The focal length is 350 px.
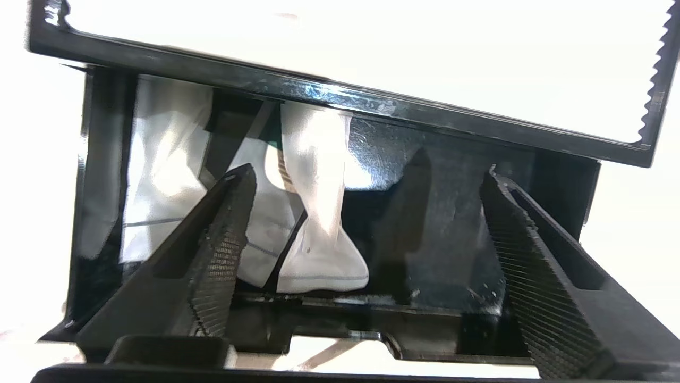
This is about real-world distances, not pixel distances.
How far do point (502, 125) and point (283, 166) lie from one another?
0.313 feet

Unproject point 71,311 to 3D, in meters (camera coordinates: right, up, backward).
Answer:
(-0.096, -0.041, -0.123)

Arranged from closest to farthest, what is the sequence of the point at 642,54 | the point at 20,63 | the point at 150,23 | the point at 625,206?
the point at 150,23, the point at 642,54, the point at 20,63, the point at 625,206

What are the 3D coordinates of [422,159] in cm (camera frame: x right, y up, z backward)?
(4.3, 2.0, -17.9)

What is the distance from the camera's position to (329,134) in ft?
0.50

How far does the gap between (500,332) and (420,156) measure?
98 mm

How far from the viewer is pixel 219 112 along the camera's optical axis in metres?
0.16

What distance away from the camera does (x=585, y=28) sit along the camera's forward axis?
0.13m

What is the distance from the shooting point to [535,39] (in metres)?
0.13

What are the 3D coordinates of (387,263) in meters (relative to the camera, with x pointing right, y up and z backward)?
(0.025, -0.035, -0.182)

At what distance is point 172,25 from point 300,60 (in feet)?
0.14

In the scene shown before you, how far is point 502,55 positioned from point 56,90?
0.664 feet

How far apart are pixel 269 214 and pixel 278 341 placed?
5.8 cm

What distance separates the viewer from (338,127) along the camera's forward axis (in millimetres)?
153

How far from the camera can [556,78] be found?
0.431ft

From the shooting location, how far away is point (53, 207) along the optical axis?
168 mm

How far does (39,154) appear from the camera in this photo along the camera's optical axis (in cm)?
16.7

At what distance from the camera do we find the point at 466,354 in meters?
0.15

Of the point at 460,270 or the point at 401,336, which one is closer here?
the point at 401,336

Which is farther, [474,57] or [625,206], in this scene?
[625,206]

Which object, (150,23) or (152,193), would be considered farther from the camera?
(152,193)

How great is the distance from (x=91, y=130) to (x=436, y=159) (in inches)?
5.96

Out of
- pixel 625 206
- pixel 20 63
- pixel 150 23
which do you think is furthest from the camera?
pixel 625 206
